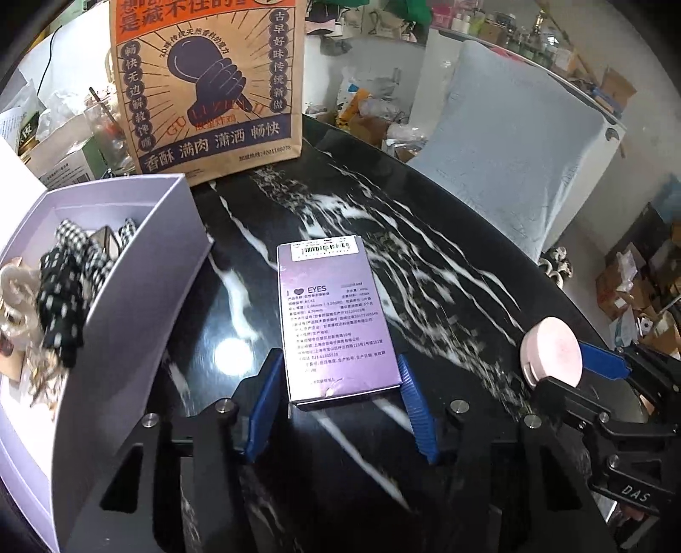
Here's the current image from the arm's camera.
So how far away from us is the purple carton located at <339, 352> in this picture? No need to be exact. Roughly 11 centimetres.
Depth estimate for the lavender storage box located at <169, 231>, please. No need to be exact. About 12 centimetres.
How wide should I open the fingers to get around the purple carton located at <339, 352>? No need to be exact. It measures about 5 centimetres.
